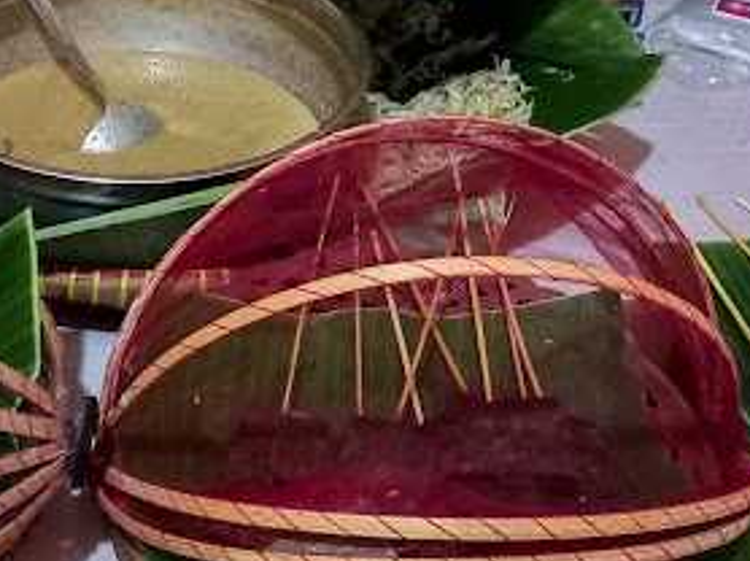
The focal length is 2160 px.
Check if the wooden skewer at column 306, row 311 is closer to camera than the metal spoon in pot.
a) Yes
b) No
a) Yes
Check if the spot at pixel column 125, row 1 is closer to camera than the red woven basket lid at column 430, row 368.
a) No
b) Yes
a) No
Check if the spot at pixel column 252, row 74 is closer to camera than the spot at pixel column 325, row 360.
a) No
b) Yes
a) No
i need the depth for the spot at pixel column 397, row 95
a) 577 mm
b) 2455 mm
c) 1190 mm
d) 280 mm
c) 1190 mm
How far is the metal spoon in pot at column 66, row 49 to the wooden skewer at column 306, row 311?
a) 298 mm
b) 530 mm
c) 168 mm
a) 298 mm
